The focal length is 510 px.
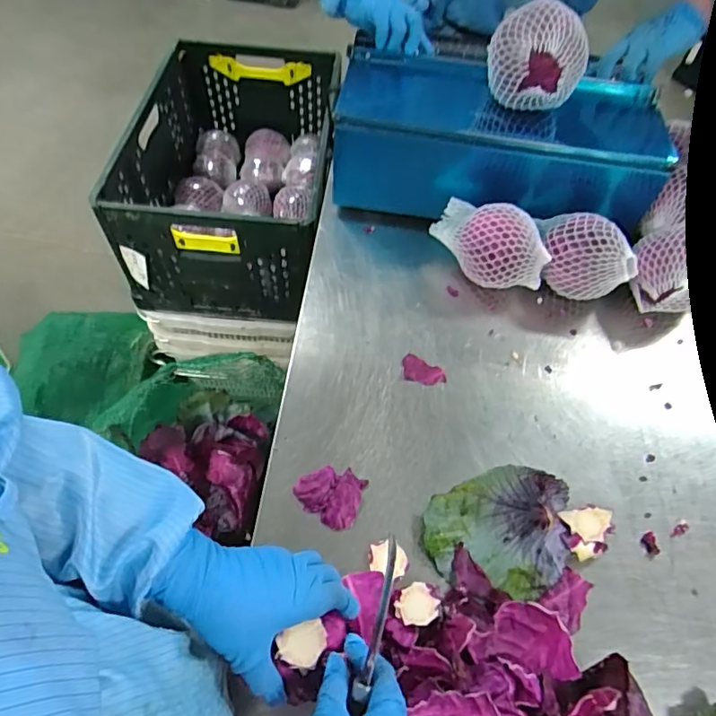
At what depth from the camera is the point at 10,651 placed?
0.180 meters

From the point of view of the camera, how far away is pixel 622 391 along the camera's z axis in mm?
709

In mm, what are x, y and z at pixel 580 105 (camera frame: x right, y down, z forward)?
(366, -416, 838)

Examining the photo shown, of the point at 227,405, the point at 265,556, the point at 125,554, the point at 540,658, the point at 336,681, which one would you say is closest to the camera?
the point at 125,554

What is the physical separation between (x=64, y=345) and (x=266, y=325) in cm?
52.6

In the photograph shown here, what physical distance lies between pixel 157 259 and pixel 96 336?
411 mm

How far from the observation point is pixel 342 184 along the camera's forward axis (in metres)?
0.811

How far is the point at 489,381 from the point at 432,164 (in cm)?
34.7

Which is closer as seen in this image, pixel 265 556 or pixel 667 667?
pixel 265 556

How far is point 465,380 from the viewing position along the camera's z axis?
0.699m

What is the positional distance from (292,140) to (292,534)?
1118 mm

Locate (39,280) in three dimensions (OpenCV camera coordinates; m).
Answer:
(-1.145, -0.279, 1.830)

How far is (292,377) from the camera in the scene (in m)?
0.685

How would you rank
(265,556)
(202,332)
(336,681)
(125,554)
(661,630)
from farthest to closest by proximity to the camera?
(202,332)
(661,630)
(265,556)
(336,681)
(125,554)

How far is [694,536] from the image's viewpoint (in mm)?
605

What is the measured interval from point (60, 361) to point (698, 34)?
143.5 centimetres

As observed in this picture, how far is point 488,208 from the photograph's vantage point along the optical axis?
738 mm

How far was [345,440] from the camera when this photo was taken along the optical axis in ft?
2.094

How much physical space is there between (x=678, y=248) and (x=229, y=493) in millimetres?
777

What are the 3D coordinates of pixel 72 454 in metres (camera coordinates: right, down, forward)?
(-0.207, 0.070, 0.367)

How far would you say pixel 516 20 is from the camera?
27.12 inches

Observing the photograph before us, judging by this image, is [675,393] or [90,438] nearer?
[90,438]

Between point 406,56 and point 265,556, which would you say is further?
point 406,56
